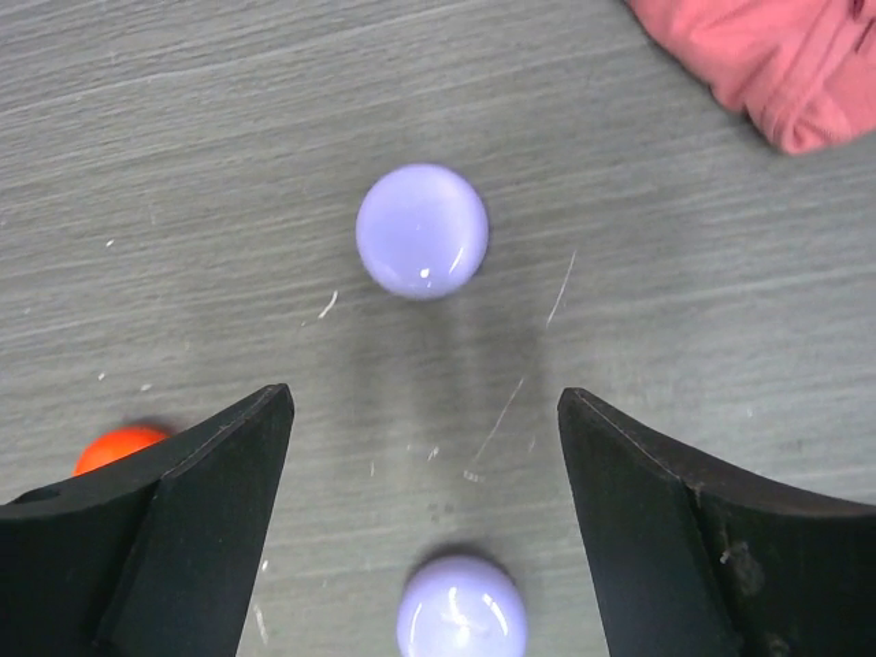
breadth of the small lilac disc at (x=420, y=222) ... 48 millimetres
